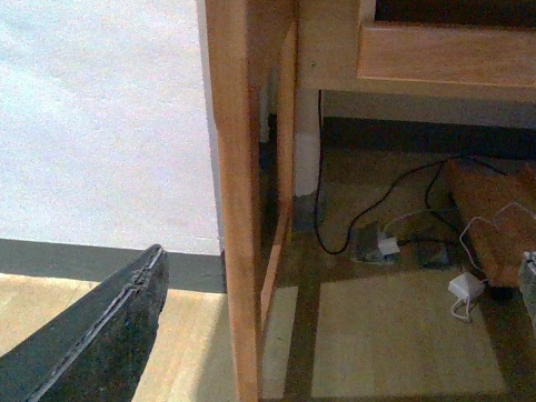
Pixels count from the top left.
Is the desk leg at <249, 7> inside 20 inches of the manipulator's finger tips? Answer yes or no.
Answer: Yes
